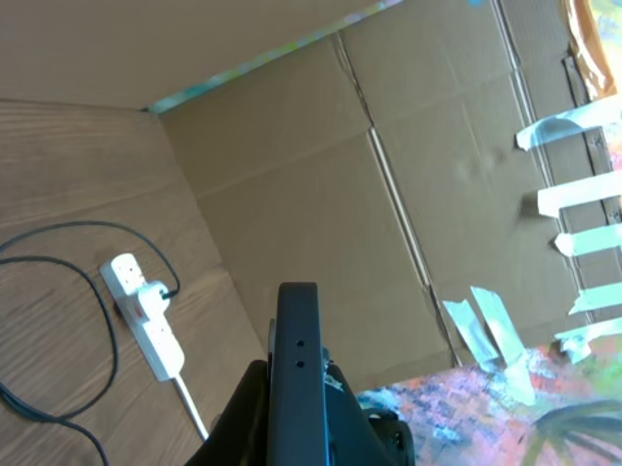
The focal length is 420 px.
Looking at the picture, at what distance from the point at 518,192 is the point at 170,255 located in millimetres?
728

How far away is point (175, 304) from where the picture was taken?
765 mm

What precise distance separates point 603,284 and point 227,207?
0.86 metres

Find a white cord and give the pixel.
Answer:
[195, 413]

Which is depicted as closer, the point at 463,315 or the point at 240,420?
the point at 240,420

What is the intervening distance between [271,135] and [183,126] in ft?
0.68

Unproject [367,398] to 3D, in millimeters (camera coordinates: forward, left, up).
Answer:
(1067, -142, -419)

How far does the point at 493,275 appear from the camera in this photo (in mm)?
946

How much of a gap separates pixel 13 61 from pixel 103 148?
0.26 metres

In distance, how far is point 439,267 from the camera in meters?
0.95

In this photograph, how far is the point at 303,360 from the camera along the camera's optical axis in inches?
3.27

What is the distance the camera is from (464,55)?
2.769ft

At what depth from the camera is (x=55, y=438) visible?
1.499 feet

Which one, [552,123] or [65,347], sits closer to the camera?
[65,347]

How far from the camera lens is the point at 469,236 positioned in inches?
36.56

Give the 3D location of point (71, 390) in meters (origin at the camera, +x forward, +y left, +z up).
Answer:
(0.499, 0.289, -0.190)

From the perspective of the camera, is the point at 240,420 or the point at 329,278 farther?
the point at 329,278

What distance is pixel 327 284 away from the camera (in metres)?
0.99
